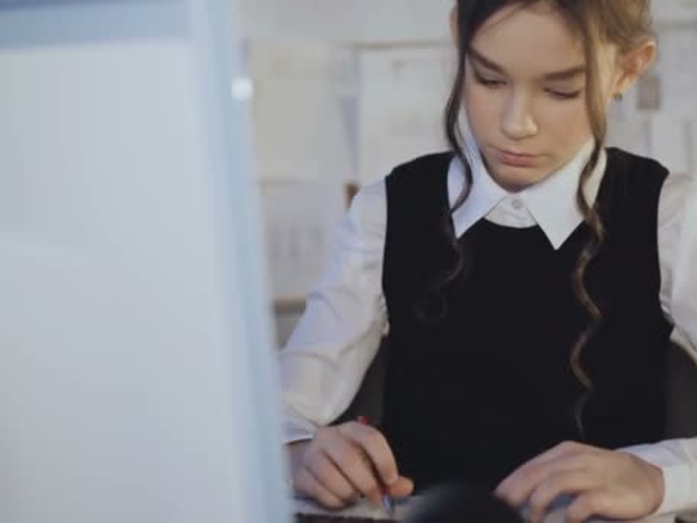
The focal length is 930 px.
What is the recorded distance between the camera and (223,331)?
395 millimetres

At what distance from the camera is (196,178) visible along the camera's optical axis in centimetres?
38

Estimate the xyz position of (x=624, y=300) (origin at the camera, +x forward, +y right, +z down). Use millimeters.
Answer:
(633, 189, 27)

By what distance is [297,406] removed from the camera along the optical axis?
0.69m

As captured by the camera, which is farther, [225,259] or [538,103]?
[538,103]

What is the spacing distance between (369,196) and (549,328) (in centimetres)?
16

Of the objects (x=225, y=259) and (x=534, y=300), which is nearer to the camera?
(x=225, y=259)

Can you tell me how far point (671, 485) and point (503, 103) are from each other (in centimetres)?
28

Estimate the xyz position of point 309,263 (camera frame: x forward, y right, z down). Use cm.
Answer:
(69, -3, 0)

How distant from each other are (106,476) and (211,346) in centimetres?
10

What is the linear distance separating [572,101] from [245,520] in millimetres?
342

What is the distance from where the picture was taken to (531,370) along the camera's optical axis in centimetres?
65

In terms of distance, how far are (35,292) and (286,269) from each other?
264mm

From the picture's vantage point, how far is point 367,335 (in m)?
0.71

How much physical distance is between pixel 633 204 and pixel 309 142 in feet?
0.76

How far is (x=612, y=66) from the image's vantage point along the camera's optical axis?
1.98 ft

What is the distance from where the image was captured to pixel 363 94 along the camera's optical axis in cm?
67

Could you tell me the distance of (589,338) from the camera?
2.08 feet

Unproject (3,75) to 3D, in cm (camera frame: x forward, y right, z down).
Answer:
(41, -15, -8)

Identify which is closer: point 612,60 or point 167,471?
point 167,471

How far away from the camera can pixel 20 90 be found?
406 mm
